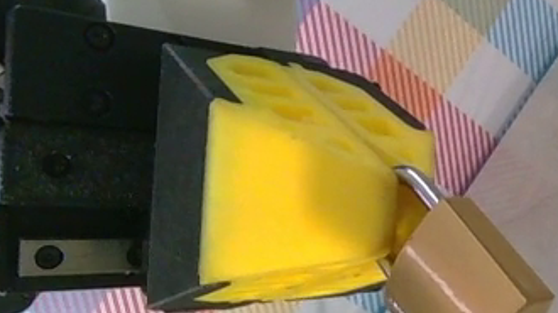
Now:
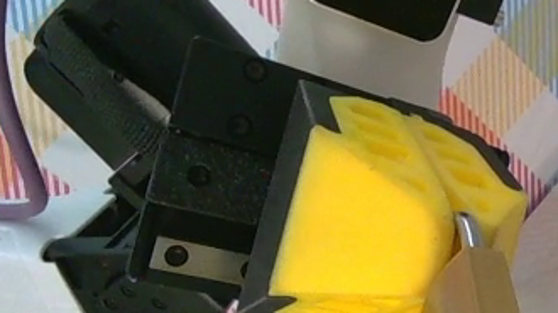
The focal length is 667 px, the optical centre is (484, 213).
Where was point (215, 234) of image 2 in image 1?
[91, 225]
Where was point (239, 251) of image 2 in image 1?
[122, 237]
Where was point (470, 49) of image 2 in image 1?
[401, 6]
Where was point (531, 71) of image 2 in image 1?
[467, 23]
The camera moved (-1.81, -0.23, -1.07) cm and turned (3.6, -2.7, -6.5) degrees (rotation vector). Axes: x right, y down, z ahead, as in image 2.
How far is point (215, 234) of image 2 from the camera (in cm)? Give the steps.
Same point in image 1: (91, 225)
Lens distortion: small
Corrected for the turn = (91, 225) rotated by (-3.6, 2.7, 6.5) degrees = (131, 224)
Shift in x = 131 - 215 = -84 px
Pixels from centre = 131 - 484 = -353 px
Depth = (focal length · move right - pixels from centre · move ahead) / shift = (667 · (-1.81) - (-353) · (-1.07)) / (-84) = (-1207.27 - 377.71) / (-84) = -1584.98 / (-84) = 18.9 cm
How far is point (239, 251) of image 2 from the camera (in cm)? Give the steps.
Same point in image 1: (122, 237)
Lens distortion: small
Corrected for the turn = (122, 237) rotated by (-3.6, 2.7, 6.5) degrees = (158, 239)
Shift in x = 158 - 239 = -81 px
Pixels from centre = 158 - 484 = -326 px
Depth = (focal length · move right - pixels from centre · move ahead) / shift = (667 · (-1.81) - (-326) · (-1.07)) / (-81) = (-1207.27 - 348.82) / (-81) = -1556.09 / (-81) = 19.2 cm
